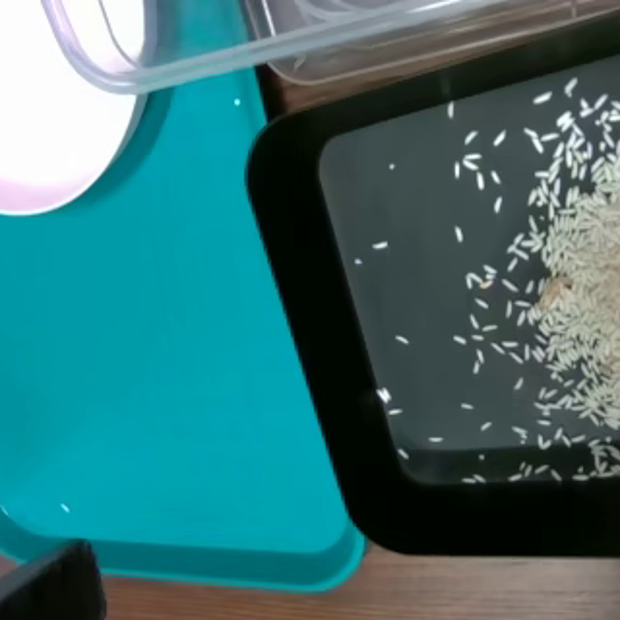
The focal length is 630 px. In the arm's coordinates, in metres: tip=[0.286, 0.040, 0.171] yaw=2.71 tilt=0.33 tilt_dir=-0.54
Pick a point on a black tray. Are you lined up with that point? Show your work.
Black tray: pixel (351, 181)
Going straight down, the gripper lands at: (528, 273)
Error right in the picture: about -0.075 m
Error up in the picture: about 0.032 m
Picture right, in the arm's axes = (cos(yaw), sin(yaw)) = (cos(2.71), sin(2.71)) = (-0.908, 0.418)
Picture up, in the arm's axes = (-sin(yaw), cos(yaw)) = (-0.418, -0.908)
Move = error right * picture right + error up * picture up = -0.075 * (-0.908, 0.418) + 0.032 * (-0.418, -0.908) = (0.055, -0.060) m
New position = tip + move = (0.286, 0.040) + (0.055, -0.060) = (0.341, -0.020) m
Distance to move = sqrt(0.055^2 + (-0.060)^2) = 0.081 m
Lined up (within 0.02 m)? 0.081 >= 0.02, so no
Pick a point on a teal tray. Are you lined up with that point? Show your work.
Teal tray: pixel (84, 326)
Going straight down, the gripper lands at: (528, 273)
Error right in the picture: about -0.237 m
Error up in the picture: about -0.054 m
Picture right, in the arm's axes = (cos(yaw), sin(yaw)) = (cos(2.71), sin(2.71)) = (-0.908, 0.418)
Picture up, in the arm's axes = (-sin(yaw), cos(yaw)) = (-0.418, -0.908)
Move = error right * picture right + error up * picture up = -0.237 * (-0.908, 0.418) + (-0.054) * (-0.418, -0.908) = (0.238, -0.050) m
New position = tip + move = (0.286, 0.040) + (0.238, -0.050) = (0.524, -0.010) m
Distance to move = sqrt(0.238^2 + (-0.050)^2) = 0.243 m
Lined up (within 0.02 m)? 0.243 >= 0.02, so no
